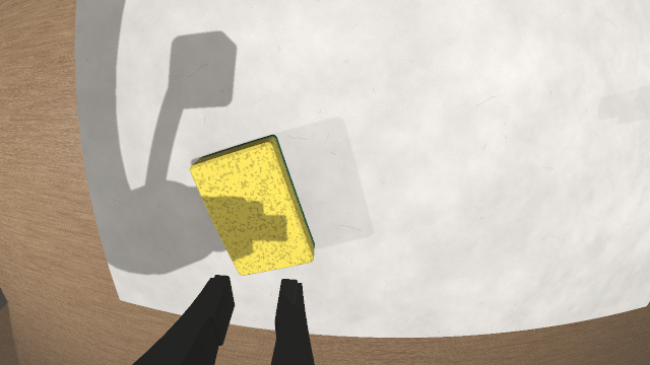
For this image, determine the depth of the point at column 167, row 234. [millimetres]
It's about 270 mm away.

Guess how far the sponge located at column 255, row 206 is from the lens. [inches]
Roughly 9.0 in.

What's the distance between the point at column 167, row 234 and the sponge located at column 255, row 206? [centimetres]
Close to 10.8 cm.

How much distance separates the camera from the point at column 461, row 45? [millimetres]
Close to 204 mm.

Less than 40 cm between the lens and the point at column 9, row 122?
No.

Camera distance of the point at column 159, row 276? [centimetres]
Roughly 29.0 cm.

